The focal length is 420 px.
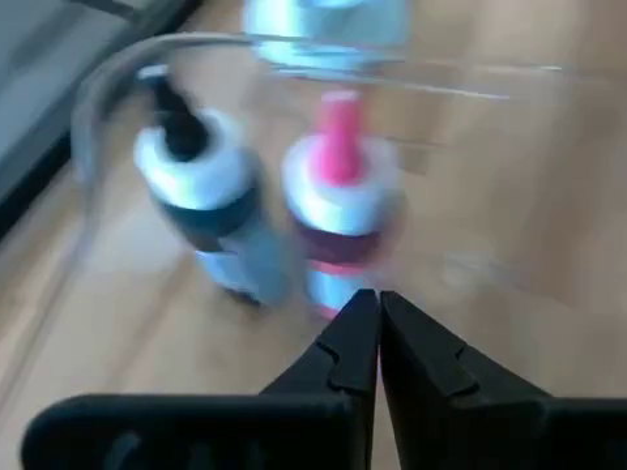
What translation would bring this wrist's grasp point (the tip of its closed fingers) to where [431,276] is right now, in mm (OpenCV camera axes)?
(40, 0, 96)

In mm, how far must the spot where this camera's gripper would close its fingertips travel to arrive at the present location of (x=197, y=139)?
70

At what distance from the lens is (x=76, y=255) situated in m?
0.227

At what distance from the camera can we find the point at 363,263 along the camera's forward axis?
13.6 centimetres

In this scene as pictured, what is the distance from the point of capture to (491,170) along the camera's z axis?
22.9 centimetres

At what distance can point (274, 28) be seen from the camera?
0.825 feet

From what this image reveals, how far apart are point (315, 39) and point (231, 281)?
0.166 m

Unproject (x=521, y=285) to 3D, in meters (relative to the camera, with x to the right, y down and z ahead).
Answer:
(0.102, 0.024, 0.198)

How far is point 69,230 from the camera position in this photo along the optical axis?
234 millimetres

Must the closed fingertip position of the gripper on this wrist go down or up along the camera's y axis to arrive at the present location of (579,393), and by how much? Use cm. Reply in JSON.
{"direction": "down", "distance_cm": 4.9}

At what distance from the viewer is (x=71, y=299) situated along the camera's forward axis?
0.707ft

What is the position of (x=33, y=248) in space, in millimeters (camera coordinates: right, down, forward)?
(-146, 7, 231)

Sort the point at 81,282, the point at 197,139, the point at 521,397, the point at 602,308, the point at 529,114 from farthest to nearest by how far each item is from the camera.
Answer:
the point at 529,114 > the point at 81,282 > the point at 602,308 > the point at 197,139 > the point at 521,397

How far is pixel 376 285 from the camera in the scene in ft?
0.673

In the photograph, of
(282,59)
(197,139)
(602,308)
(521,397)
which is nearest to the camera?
(521,397)

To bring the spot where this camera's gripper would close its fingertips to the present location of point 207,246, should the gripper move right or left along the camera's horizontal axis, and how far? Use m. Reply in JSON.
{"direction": "left", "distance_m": 0.054}

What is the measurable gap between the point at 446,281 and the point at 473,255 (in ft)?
0.068

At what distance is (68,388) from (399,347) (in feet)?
0.578

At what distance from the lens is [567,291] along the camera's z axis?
0.638 ft

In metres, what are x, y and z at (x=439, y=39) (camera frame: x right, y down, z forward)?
(0.085, -0.132, 0.280)

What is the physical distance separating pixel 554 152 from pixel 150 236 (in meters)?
0.228

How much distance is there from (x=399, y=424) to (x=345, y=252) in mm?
55

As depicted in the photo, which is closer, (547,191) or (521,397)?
(521,397)

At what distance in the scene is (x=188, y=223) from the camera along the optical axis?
13.5 cm

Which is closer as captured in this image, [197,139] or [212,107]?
[197,139]
